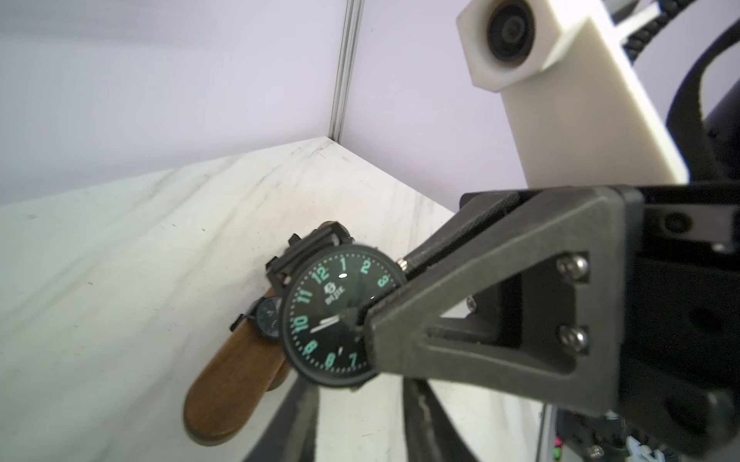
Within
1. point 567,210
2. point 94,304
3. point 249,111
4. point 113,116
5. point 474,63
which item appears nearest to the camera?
point 567,210

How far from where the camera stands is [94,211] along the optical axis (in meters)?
0.390

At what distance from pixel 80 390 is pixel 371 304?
1.080 ft

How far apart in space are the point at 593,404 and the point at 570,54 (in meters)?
0.101

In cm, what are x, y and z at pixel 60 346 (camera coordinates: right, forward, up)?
(-30.3, 25.9, -11.2)

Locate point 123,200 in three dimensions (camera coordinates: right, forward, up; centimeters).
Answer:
(-38.7, 41.9, 4.1)

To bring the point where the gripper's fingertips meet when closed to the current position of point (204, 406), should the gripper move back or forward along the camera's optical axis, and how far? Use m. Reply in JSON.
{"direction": "forward", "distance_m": 0.089}

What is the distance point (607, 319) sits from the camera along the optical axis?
73mm

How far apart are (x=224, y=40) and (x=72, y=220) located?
0.381m

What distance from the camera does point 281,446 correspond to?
60mm

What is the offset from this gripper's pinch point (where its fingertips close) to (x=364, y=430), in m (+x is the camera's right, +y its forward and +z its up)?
(0.001, 0.175, -0.147)

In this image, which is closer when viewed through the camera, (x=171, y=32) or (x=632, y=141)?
(x=632, y=141)

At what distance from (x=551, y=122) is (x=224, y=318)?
359 millimetres

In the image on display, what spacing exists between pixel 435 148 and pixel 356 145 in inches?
10.48

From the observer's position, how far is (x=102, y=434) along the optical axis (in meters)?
0.222

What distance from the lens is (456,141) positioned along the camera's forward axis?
25.81 inches

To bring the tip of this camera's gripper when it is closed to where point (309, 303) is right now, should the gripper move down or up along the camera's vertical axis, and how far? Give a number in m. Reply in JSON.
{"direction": "up", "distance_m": 0.029}

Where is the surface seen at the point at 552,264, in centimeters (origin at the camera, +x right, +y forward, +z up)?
(5.8, 7.9, -1.1)

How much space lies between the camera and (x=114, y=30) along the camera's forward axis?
0.384m

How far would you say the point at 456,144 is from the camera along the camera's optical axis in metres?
0.659

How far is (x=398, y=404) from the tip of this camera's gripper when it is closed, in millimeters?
247

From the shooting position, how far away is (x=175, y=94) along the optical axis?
47.9cm

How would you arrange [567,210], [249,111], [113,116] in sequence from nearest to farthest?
[567,210] → [113,116] → [249,111]

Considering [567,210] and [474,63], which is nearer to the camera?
[567,210]

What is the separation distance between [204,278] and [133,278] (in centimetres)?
7.9

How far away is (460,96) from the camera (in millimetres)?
615
